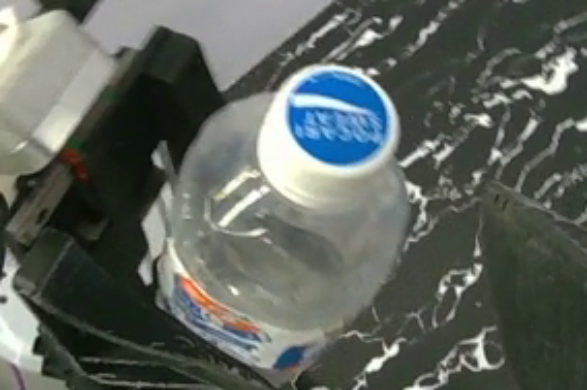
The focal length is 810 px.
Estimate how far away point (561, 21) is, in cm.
62.7
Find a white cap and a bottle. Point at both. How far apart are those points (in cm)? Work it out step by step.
White cap: pixel (327, 135), depth ~ 18.6 cm
Bottle: pixel (292, 201), depth ~ 19.9 cm
Gap in the image plane ~ 1.8 cm
Depth gap = 19.9 - 18.6 = 1.3 cm
Distance = sqrt(gap in the image plane**2 + depth gap**2) = sqrt(1.8**2 + 1.3**2) = 2.2 cm
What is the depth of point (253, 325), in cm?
23.1
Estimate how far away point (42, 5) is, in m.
0.238
